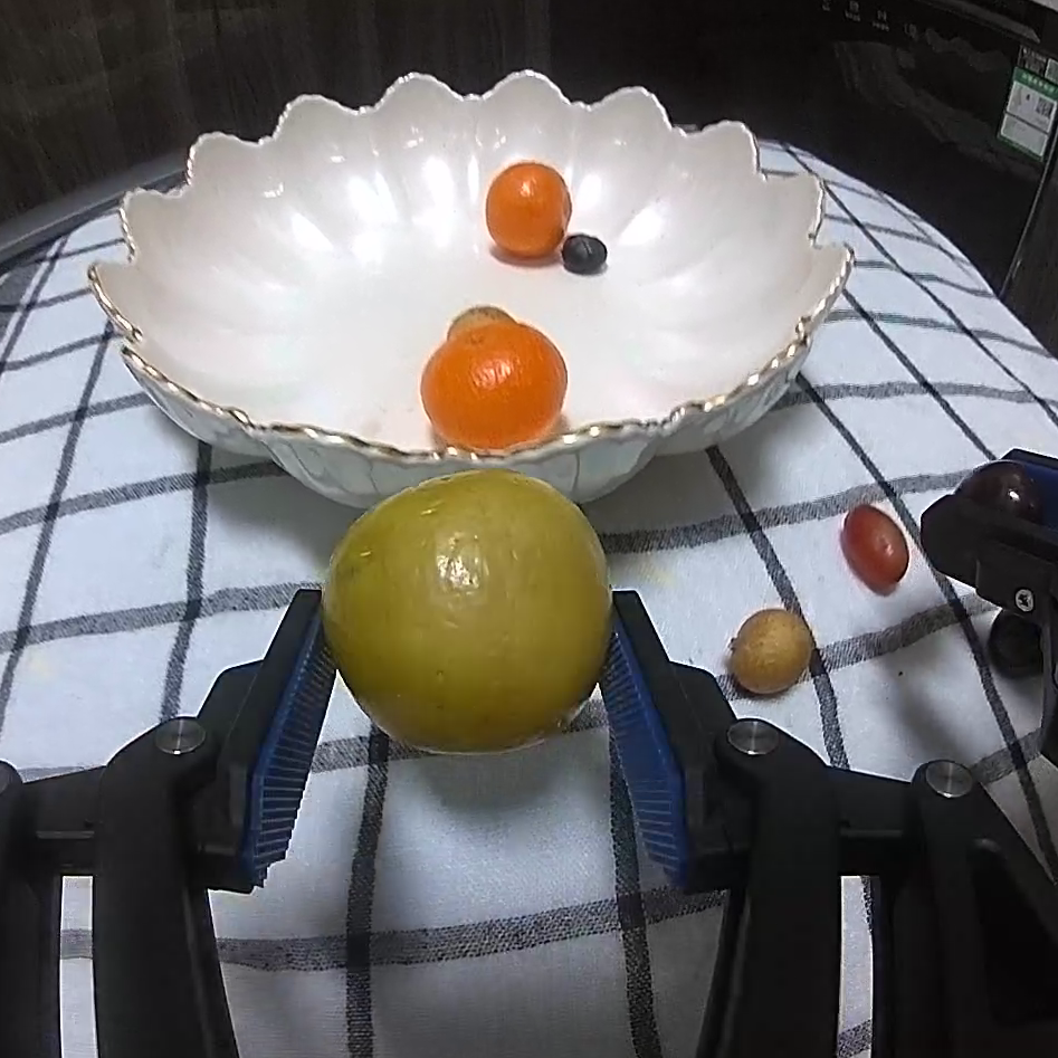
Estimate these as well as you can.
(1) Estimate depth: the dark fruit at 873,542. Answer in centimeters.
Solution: 19 centimeters
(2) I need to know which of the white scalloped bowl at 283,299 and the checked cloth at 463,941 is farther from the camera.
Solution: the white scalloped bowl
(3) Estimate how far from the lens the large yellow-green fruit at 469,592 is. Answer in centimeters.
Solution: 9 centimeters
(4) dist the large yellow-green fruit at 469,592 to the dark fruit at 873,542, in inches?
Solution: 6 inches
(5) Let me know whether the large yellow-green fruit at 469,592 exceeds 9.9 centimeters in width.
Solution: no
